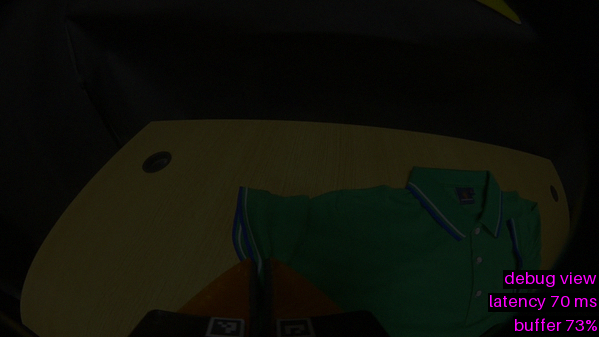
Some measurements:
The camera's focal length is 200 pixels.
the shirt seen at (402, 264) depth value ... 14.7 centimetres.
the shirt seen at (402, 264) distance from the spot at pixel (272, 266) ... 12.1 centimetres.
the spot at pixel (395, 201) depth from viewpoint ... 21.0 centimetres.
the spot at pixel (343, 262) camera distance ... 15.7 centimetres.
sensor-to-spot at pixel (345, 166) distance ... 26.2 centimetres.
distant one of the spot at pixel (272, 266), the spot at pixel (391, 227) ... The spot at pixel (391, 227).
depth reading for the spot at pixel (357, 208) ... 20.7 centimetres.
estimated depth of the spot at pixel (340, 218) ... 19.8 centimetres.
